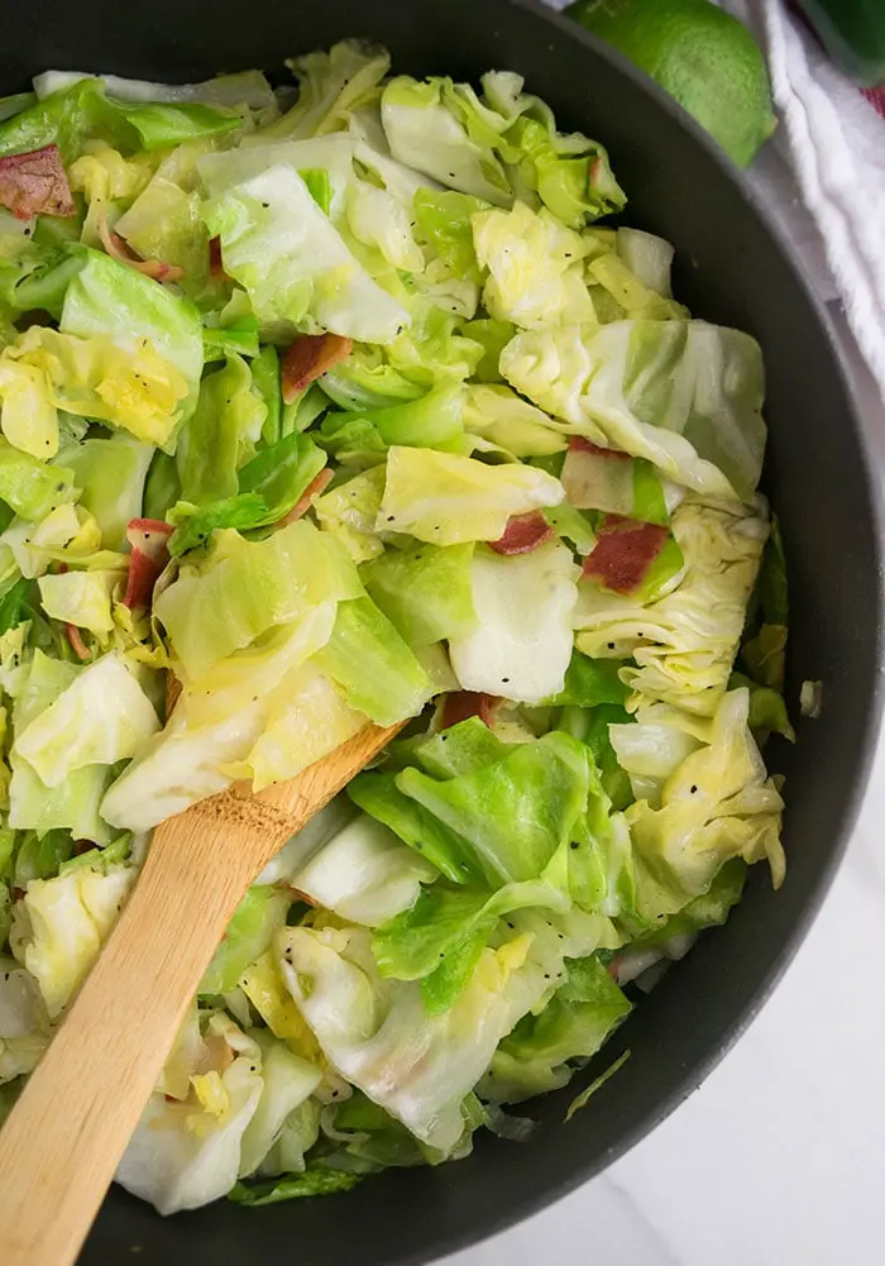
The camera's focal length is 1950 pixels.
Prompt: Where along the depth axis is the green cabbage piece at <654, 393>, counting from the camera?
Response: 49.0 cm.

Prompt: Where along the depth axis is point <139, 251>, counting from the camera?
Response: 48.4 cm.

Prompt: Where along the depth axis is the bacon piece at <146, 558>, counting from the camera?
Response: 47.4 cm.

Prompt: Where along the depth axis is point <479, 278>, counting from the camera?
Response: 49.2 cm.

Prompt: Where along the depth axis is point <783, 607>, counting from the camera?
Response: 49.4 cm.

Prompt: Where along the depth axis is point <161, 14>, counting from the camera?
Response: 48.9 cm.

